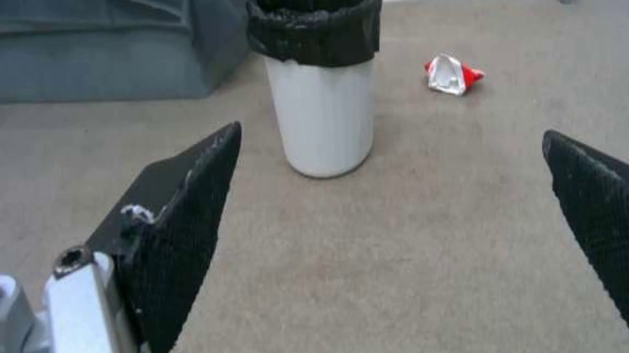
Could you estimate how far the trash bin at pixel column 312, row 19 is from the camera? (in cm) Roughly 57.2 centimetres from the viewpoint.
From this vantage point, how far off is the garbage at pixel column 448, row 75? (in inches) I'd estimate 36.4 inches.
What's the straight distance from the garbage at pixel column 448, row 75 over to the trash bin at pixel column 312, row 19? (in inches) approx 18.6 inches
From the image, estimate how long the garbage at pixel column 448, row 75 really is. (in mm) Around 127 millimetres, longest side.
